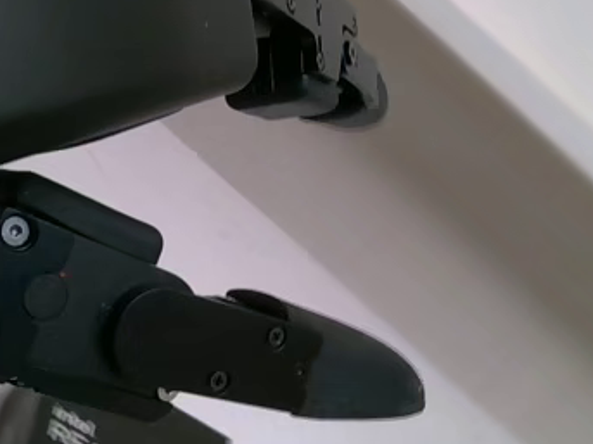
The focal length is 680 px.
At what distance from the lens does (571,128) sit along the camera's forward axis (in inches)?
16.35

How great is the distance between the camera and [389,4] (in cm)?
38.7

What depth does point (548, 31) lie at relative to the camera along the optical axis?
1.434ft

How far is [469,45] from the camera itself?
0.397 metres

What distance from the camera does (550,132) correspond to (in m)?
0.411

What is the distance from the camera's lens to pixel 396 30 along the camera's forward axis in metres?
0.393
